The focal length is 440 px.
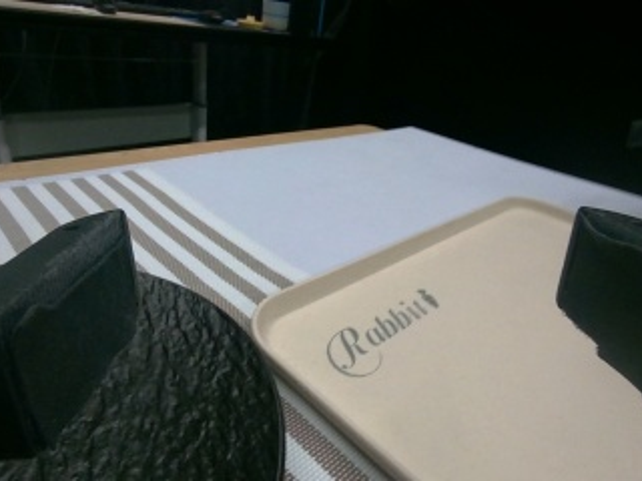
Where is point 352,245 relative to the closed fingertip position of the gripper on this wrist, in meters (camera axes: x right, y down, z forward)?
(0.020, 0.009, 0.240)

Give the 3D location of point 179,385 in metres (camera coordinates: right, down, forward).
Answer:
(-0.059, 0.061, 0.181)

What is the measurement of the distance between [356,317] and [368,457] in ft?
0.300

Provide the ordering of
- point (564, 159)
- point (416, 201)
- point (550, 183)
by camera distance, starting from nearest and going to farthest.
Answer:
point (416, 201) → point (550, 183) → point (564, 159)

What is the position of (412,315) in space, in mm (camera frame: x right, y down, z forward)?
(56, 46, 268)

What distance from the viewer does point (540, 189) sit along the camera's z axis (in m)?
0.551

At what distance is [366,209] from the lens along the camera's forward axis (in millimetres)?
415

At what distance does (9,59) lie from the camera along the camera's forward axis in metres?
1.269

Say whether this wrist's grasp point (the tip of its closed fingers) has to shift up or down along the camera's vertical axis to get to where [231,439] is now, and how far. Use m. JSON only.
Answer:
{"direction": "down", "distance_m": 0.077}

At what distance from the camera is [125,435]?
16.1 centimetres

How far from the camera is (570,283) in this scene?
0.084m

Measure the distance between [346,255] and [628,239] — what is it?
25.9 cm

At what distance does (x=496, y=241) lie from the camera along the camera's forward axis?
38.0cm

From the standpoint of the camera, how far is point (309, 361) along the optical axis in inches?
8.70

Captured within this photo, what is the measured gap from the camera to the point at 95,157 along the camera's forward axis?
0.452 metres

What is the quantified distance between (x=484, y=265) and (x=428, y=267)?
0.049 metres

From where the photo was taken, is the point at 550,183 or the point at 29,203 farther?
the point at 550,183

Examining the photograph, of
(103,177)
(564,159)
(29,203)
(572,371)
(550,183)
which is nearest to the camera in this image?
(572,371)

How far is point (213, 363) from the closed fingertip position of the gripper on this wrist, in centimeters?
11.3

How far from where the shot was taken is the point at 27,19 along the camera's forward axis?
0.856 metres

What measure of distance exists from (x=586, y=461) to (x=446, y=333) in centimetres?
9.0

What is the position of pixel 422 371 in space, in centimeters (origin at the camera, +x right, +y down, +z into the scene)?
(5.3, 6.8, 22.6)

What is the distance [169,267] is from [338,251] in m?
0.124

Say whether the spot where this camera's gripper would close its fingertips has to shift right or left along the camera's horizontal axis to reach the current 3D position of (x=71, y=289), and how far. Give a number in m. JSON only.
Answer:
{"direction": "left", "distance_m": 0.043}

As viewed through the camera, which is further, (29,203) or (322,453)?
(29,203)

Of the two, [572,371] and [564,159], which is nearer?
[572,371]

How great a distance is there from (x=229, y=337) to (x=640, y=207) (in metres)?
0.571
